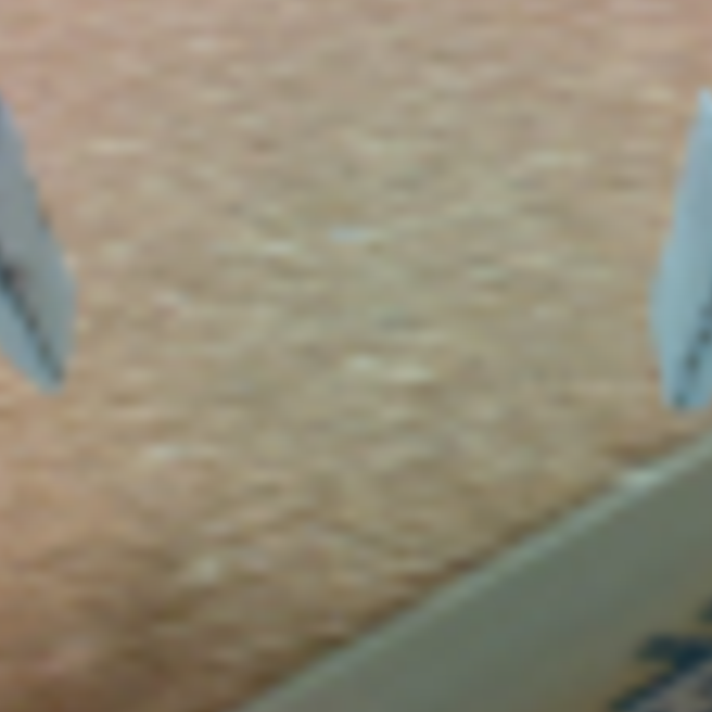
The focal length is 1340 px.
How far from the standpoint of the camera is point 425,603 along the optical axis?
0.696 feet

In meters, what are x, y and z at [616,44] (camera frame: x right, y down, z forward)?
(0.057, -0.068, 0.288)

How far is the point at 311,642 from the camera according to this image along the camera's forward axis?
20.9 centimetres

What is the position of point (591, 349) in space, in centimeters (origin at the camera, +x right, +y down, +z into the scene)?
(4.2, -0.1, 23.6)

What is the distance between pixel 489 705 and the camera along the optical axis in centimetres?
23.8

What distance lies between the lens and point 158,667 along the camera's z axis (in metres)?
0.210

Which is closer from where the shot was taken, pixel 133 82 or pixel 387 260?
pixel 387 260

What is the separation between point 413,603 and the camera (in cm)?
21.2

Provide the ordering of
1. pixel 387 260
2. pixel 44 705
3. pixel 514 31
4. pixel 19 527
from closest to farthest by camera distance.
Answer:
pixel 44 705, pixel 19 527, pixel 387 260, pixel 514 31

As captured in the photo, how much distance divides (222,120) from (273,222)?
0.118ft

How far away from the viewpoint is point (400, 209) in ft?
0.874

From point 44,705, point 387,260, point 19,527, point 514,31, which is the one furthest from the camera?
point 514,31

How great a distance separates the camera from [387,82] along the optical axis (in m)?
0.292

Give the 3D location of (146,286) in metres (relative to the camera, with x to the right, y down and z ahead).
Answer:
(-0.041, -0.014, 0.264)

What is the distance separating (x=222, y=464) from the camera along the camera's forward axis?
233 millimetres

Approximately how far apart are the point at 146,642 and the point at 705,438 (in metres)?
0.097

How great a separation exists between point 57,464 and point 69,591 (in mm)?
27

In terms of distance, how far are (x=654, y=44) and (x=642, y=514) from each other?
0.115 meters

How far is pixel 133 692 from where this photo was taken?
20.8cm

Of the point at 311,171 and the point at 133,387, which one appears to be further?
the point at 311,171

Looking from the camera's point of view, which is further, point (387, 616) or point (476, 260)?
point (476, 260)

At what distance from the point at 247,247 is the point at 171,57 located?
0.068 m

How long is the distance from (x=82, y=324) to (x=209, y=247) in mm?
29
